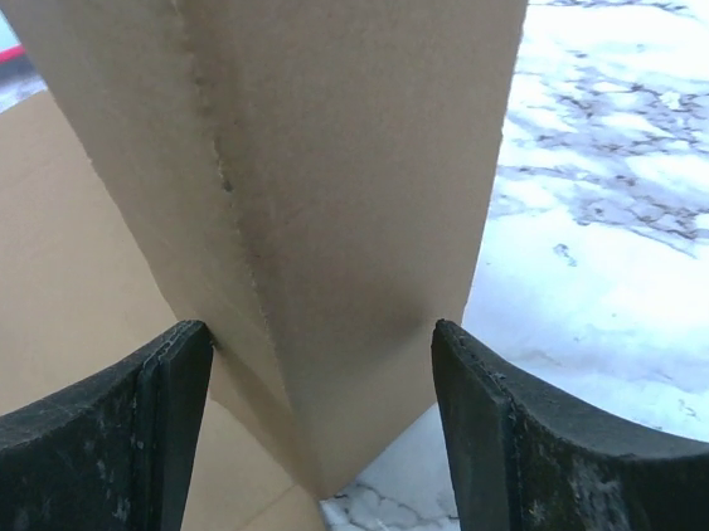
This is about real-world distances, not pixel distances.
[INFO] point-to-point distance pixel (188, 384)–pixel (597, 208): 193mm
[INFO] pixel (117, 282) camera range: 258mm
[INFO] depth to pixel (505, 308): 226mm
